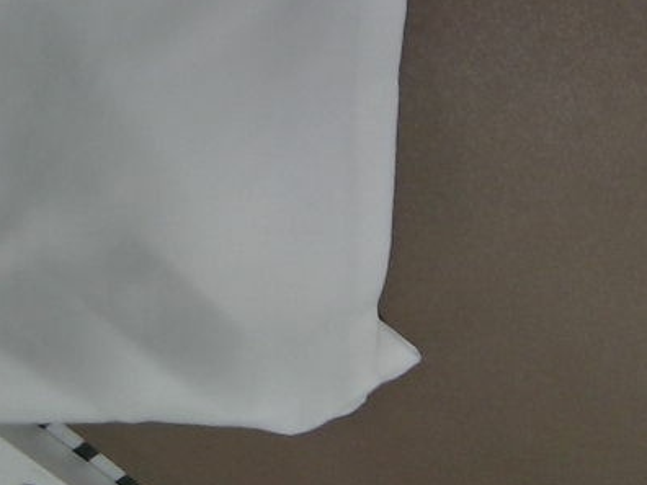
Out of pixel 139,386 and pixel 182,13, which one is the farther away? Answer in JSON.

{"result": "pixel 139,386"}

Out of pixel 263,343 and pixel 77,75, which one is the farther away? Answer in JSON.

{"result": "pixel 263,343"}

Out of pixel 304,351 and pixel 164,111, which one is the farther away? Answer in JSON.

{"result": "pixel 304,351"}

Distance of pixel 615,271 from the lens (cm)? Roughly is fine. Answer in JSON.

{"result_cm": 24}

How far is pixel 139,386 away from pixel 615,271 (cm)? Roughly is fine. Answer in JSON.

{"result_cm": 15}

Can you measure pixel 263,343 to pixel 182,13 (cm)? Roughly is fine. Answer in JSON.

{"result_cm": 10}

